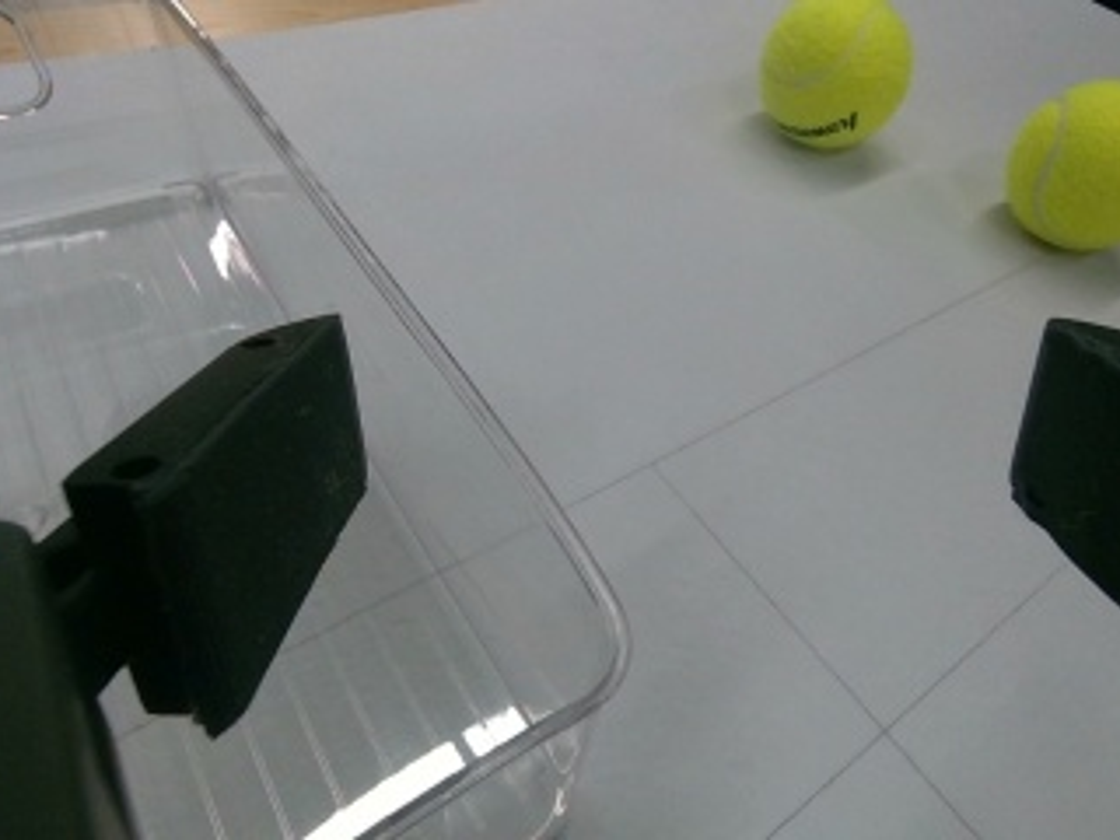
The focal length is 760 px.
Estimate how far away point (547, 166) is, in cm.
31.3
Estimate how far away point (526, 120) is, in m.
0.334
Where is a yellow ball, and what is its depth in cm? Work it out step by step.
Location: (1107, 148)
Edge pixels: (1099, 82), (1099, 246)
Size in the image = 246 - 82 = 164 px
Real size ≈ 6.3 cm
Depth = focal length · real size / size in the image = 760 · 6.3 / 164 = 29.2 cm
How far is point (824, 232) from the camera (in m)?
0.312
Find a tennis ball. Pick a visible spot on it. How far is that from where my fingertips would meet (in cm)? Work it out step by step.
Where the fingertips would meet: at (673, 387), depth ≈ 10.8 cm
Tennis ball: at (838, 50), depth ≈ 31.1 cm
Forward = object depth - fingertip depth = 31.1 - 10.8 = 20.3 cm
Right of the fingertips ≈ 7.7 cm
Down from the fingertips ≈ -14.7 cm
Straight-line distance = √(forward² + right² + down²) = √(20.3² + 7.7² + (-14.7)²) = 26.2 cm
